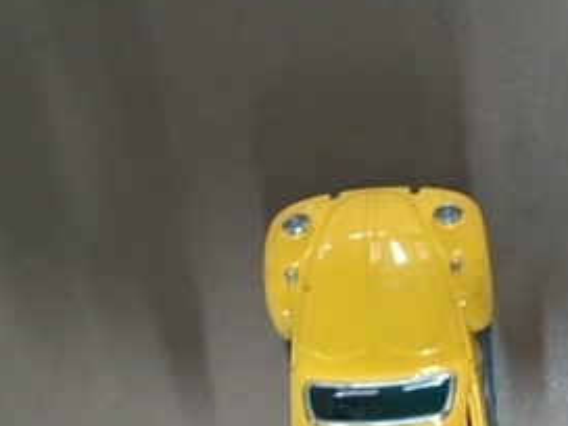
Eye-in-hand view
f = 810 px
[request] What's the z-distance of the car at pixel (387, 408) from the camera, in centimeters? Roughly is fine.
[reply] 15 centimeters or so.
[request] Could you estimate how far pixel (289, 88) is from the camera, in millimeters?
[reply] Around 177 millimeters.
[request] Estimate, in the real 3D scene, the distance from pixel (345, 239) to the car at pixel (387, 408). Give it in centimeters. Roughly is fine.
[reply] Roughly 3 centimeters.
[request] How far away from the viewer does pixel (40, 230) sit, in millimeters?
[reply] About 195 millimeters.
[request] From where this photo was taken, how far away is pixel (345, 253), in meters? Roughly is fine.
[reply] The depth is 0.16 meters.
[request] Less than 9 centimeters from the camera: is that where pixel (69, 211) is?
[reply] no
